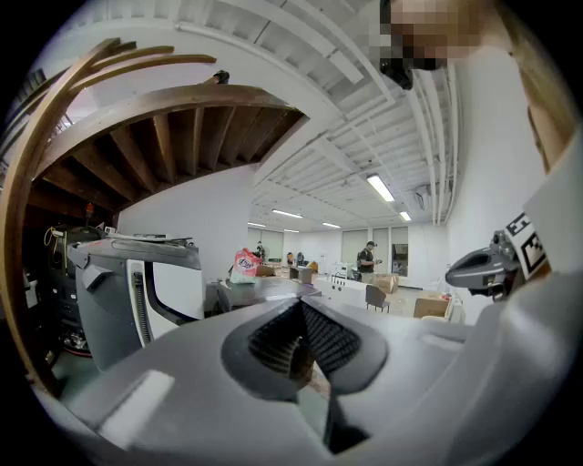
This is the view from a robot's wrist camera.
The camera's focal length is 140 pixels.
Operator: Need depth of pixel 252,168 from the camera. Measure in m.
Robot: 2.071 m from the camera.
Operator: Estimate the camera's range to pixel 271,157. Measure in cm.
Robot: 178.2 cm.
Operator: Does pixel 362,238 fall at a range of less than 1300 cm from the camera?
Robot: Yes.
